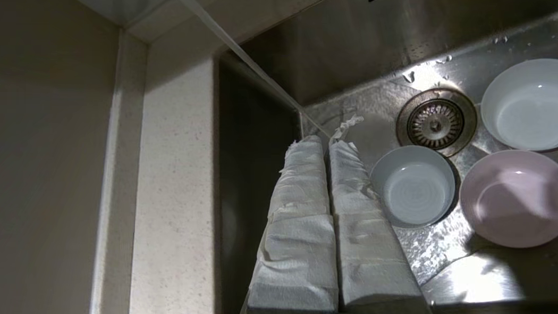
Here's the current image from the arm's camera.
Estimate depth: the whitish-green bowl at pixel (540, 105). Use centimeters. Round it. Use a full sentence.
In camera coordinates, the whitish-green bowl at pixel (540, 105) has a depth of 44 centimetres.
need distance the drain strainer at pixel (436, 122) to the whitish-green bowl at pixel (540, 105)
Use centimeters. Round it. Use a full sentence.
The vector from the drain strainer at pixel (436, 122) to the whitish-green bowl at pixel (540, 105) has a length of 13 centimetres.
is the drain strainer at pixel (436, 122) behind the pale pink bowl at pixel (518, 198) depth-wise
yes
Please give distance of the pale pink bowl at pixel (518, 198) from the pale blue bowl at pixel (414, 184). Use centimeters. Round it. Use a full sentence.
Measured in 3D, the distance from the pale pink bowl at pixel (518, 198) to the pale blue bowl at pixel (414, 184) is 13 centimetres.
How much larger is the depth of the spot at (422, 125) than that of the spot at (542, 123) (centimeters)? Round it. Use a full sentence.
Relative to the camera, the spot at (422, 125) is deeper than the spot at (542, 123) by 9 centimetres.
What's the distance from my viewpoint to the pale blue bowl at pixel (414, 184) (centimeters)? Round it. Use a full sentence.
The camera sees the pale blue bowl at pixel (414, 184) at a depth of 50 centimetres.
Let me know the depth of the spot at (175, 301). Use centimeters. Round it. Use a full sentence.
In camera coordinates, the spot at (175, 301) has a depth of 42 centimetres.
